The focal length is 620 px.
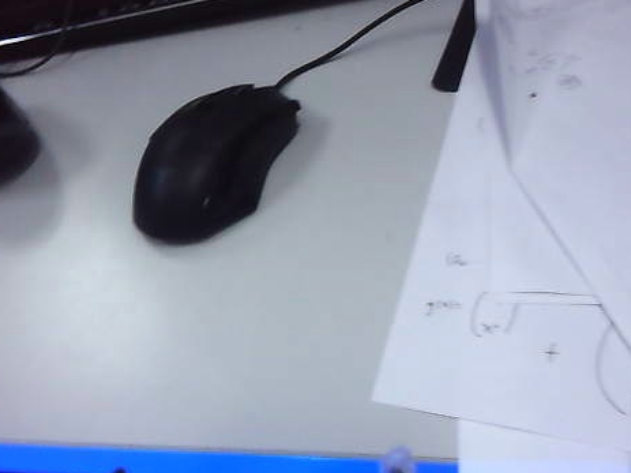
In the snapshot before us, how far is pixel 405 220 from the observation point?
11.31 inches

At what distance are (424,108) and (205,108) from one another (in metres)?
0.12

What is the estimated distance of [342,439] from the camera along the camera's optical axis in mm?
215

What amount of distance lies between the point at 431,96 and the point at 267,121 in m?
0.10

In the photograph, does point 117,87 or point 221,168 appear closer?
point 221,168

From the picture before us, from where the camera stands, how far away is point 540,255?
258mm

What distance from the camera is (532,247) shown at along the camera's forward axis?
26.2cm

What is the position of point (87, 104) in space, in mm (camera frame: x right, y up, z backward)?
(-154, 89, -421)

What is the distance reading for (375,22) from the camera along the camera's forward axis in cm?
42.5

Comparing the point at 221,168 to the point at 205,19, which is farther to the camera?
the point at 205,19

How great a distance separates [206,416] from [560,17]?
0.33 meters

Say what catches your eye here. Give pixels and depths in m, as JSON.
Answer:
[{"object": "white table", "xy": [214, 359], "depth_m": 0.249}]

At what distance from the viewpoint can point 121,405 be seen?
24.1 cm

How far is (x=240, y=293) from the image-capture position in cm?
27.2

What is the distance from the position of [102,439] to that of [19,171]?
20.8 centimetres

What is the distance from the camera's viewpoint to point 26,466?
23.0 cm

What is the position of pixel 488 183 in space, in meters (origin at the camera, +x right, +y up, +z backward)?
(0.082, 0.025, -0.295)
